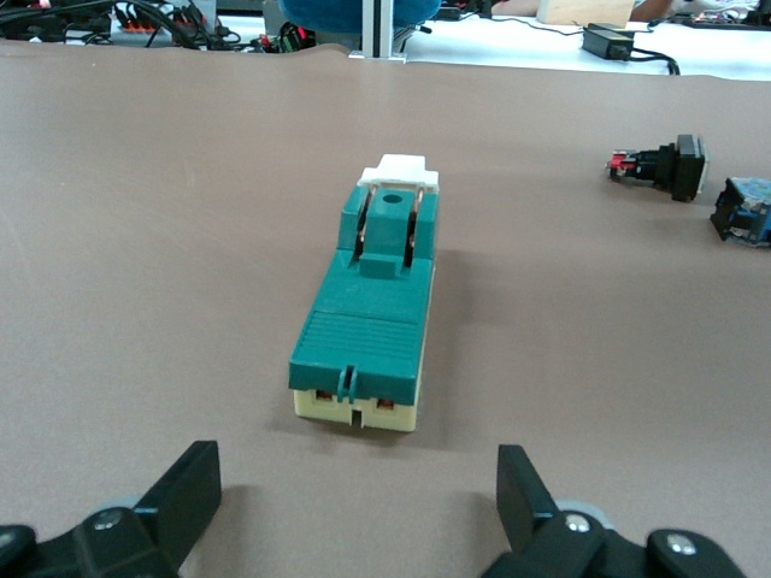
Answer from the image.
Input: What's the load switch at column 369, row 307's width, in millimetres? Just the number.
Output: 43
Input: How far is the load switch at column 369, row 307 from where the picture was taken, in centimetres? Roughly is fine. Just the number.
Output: 18
